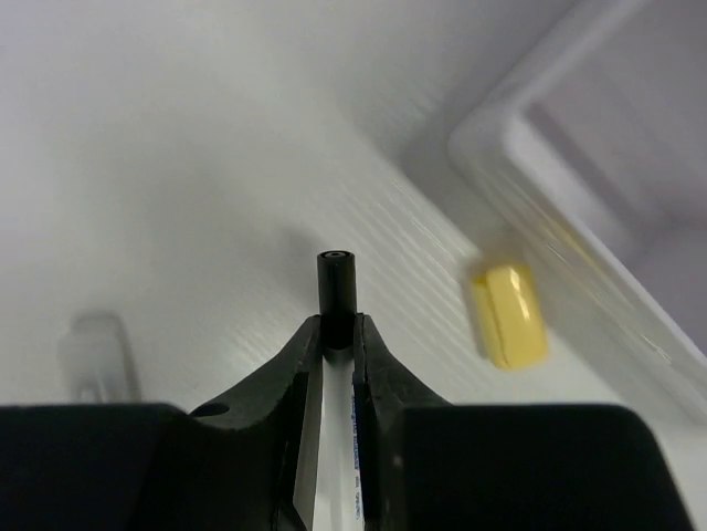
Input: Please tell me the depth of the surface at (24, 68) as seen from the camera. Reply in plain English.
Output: It's roughly 15.4 cm from the lens.
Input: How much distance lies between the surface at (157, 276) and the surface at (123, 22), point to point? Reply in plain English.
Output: About 9.2 cm, straight-line.
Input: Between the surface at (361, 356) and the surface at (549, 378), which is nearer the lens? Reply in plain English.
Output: Pretty sure it's the surface at (361, 356).
